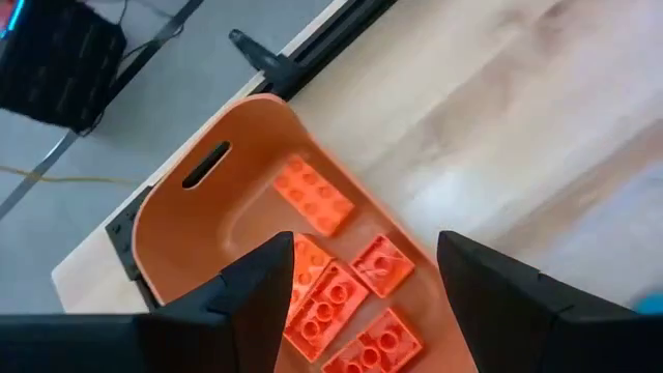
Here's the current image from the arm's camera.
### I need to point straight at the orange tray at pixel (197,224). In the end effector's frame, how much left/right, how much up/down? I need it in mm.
120 mm left and 62 mm down

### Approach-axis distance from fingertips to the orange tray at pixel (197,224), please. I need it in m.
0.144 m

